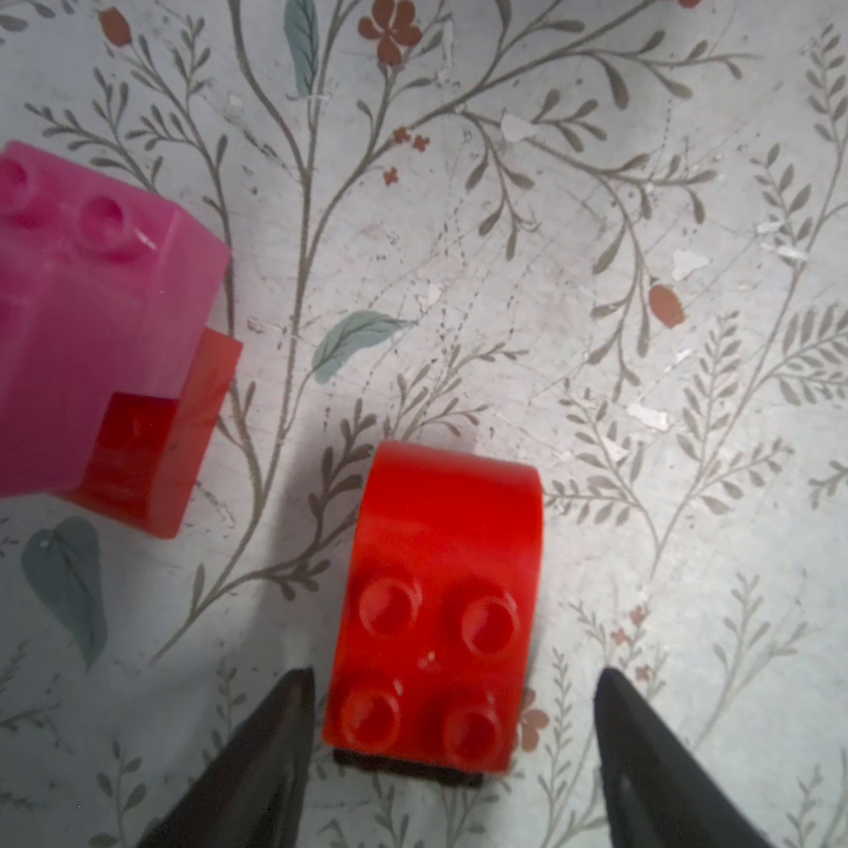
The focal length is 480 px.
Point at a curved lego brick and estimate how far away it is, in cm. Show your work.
Location: (434, 610)
Edges: (346, 594), (532, 625)
Apparent span = √((532 - 346)² + (625 - 594)²) = 189 px
Actual span ≈ 3.2 cm
Depth = focal length · actual span / apparent span = 480 · 3.2 / 189 = 8.1 cm
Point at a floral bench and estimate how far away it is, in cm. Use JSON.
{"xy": [800, 367], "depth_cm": 11.8}
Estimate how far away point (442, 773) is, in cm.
11.6
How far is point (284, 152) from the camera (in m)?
0.12
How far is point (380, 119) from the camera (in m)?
0.12
